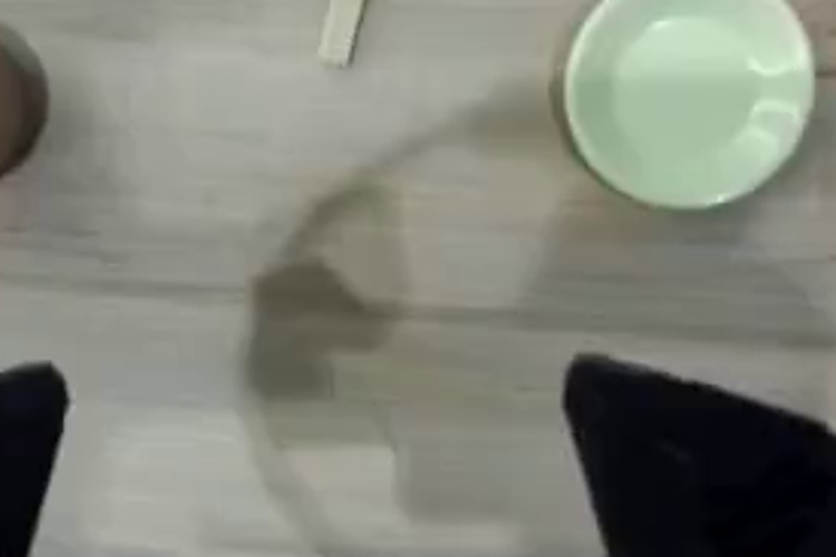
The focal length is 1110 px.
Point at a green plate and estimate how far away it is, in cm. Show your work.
Pixel: (689, 77)
Endpoints: (564, 86), (813, 86)
Size in the image = 813 - 564 = 249 px
Physical size ≈ 7.9 cm
Depth = focal length * physical size / size in the image = 1110 * 7.9 / 249 = 35.2 cm
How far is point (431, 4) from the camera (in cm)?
37.8
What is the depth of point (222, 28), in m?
0.39
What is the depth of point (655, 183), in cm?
36.7
